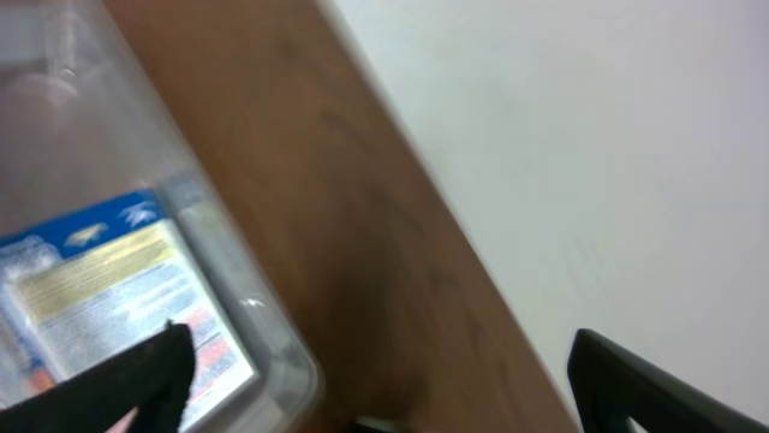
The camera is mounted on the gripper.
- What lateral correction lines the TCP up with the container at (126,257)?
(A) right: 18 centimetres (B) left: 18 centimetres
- B
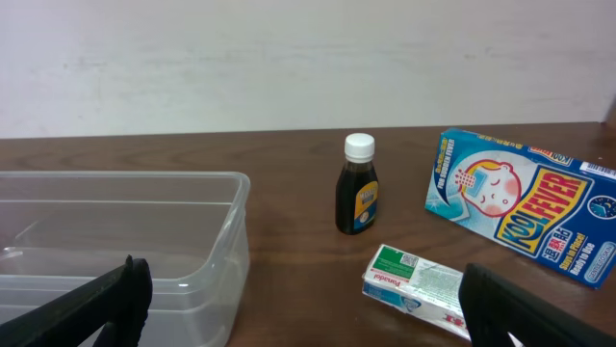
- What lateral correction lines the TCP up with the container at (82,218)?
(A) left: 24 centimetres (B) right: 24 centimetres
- A
